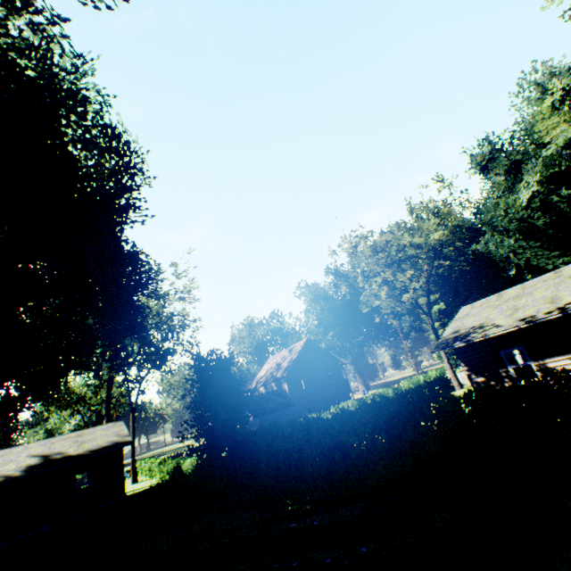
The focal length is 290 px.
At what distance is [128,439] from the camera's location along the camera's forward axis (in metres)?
22.9

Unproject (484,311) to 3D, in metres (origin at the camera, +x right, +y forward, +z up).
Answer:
(11.74, 16.89, -1.56)

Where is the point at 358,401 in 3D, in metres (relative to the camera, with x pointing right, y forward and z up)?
(6.81, 26.75, -10.83)

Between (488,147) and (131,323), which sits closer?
(131,323)

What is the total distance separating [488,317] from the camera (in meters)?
15.7

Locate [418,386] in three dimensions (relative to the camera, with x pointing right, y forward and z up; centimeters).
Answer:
(1499, 3209, -1138)

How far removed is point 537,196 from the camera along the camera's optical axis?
43188 millimetres

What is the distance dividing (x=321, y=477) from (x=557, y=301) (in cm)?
1268

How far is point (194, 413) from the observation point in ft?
51.7

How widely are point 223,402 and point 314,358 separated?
2677 centimetres

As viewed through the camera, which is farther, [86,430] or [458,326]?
[86,430]

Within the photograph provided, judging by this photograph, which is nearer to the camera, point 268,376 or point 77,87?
point 77,87

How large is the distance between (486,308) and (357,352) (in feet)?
209

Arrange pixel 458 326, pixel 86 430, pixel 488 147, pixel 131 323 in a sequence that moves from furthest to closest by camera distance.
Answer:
pixel 488 147 > pixel 86 430 > pixel 131 323 > pixel 458 326

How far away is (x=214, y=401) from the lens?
50.3 ft

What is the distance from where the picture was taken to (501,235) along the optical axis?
45.4 metres

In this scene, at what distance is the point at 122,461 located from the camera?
73.4ft

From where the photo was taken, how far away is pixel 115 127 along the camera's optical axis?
15.0 m

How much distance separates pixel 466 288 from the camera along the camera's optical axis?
6956 cm

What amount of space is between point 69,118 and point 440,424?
19.2 meters

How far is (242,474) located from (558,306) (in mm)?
17902

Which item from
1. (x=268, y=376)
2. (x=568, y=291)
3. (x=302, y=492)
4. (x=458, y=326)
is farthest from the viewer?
(x=268, y=376)

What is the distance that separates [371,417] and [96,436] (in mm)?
24894
